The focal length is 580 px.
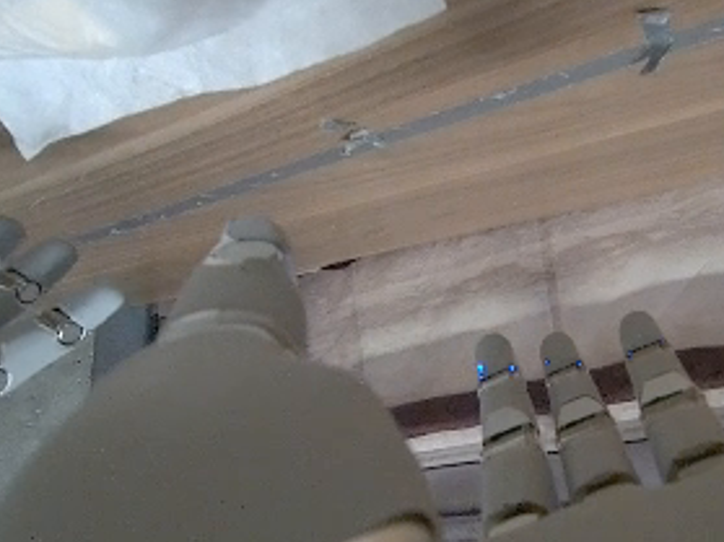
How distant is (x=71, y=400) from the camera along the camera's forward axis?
876mm

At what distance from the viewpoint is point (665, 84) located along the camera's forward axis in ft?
0.95

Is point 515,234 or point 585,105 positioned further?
point 515,234

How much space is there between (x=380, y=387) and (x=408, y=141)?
0.36m

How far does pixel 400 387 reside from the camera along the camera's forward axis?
25.30 inches

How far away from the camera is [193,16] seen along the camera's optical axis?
0.17m

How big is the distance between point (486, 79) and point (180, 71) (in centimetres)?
13.5

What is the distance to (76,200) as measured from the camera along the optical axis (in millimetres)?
444

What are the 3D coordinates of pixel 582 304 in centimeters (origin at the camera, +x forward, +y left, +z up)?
(51.9, -21.0, -2.8)

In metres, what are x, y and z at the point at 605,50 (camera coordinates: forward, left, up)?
(0.259, -0.113, 0.094)

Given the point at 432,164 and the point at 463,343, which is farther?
the point at 463,343

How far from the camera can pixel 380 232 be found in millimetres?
566

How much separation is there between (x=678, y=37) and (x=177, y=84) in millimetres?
206

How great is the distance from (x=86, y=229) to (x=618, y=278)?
438mm

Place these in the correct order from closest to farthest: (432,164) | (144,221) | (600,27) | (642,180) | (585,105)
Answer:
(600,27), (585,105), (432,164), (642,180), (144,221)

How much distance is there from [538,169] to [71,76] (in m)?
0.28

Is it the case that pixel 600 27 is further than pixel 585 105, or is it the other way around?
pixel 585 105

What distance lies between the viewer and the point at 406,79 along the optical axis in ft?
0.93

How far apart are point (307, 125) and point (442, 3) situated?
0.554 ft

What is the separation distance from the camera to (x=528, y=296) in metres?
0.56

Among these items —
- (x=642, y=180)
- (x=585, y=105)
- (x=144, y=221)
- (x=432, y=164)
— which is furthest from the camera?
(x=144, y=221)

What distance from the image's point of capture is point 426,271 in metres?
0.64

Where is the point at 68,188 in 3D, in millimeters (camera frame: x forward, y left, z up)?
(417, 170, 43)
